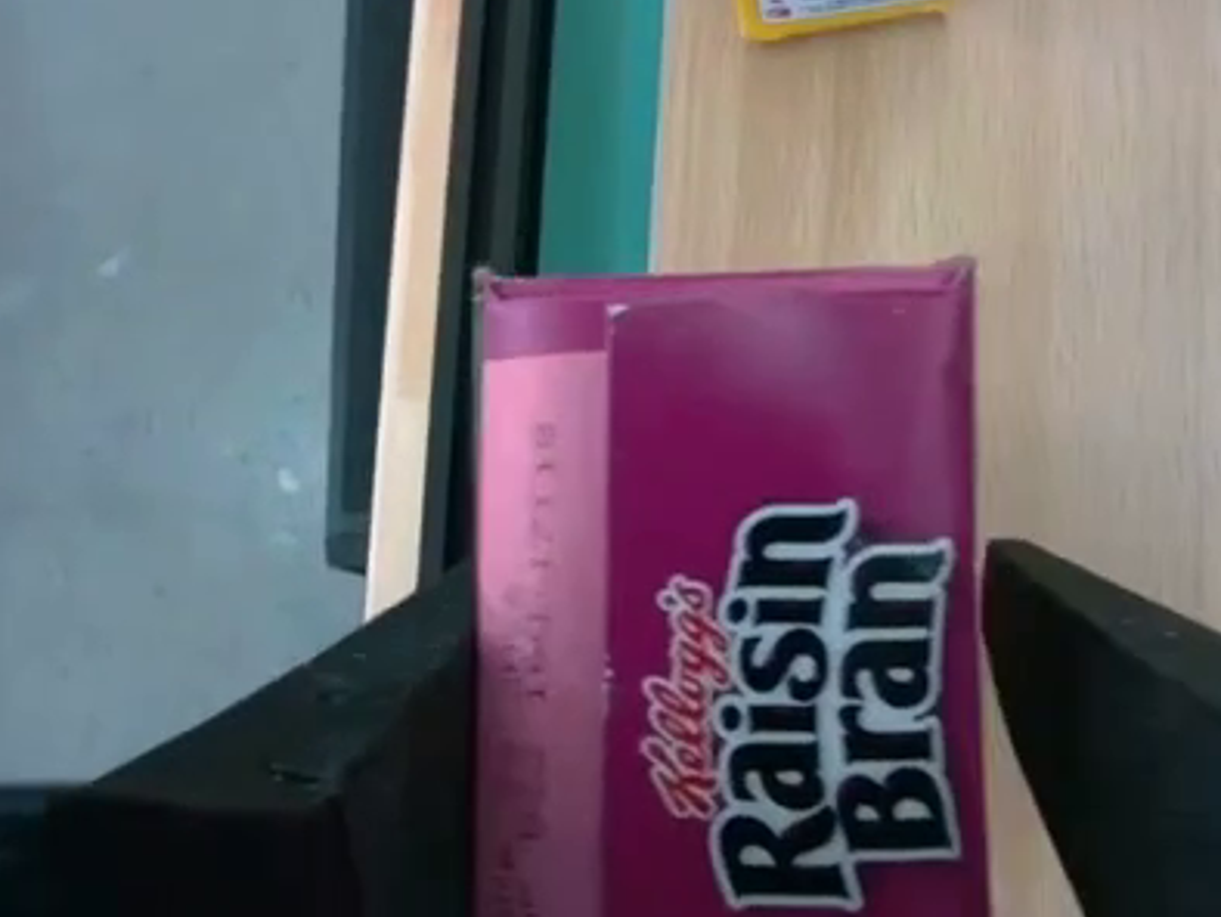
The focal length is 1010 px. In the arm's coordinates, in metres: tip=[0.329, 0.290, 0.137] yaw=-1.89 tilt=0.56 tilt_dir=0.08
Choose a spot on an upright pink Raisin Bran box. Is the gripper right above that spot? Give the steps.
Upright pink Raisin Bran box: at (726, 614)
Going straight down, the gripper lands at: (764, 580)
Gap right in the image ≈ 0.004 m
Gap up in the image ≈ -0.003 m
Image right, in the arm's axes = (cos(yaw), sin(yaw)) = (cos(-1.89), sin(-1.89)) = (-0.314, -0.949)
Image up, in the arm's axes = (-sin(yaw), cos(yaw)) = (0.949, -0.314)
Move = gap right × image right + gap up × image up = 0.004 × (-0.314, -0.949) + (-0.003) × (0.949, -0.314) = (-0.004, -0.003) m
Goal = tip + move = (0.329, 0.290) + (-0.004, -0.003) = (0.325, 0.287) m
Distance to move = √((-0.004)² + (-0.003)²) = 0.005 m
Lined up (within 0.02 m)? 0.005 < 0.02, so yes
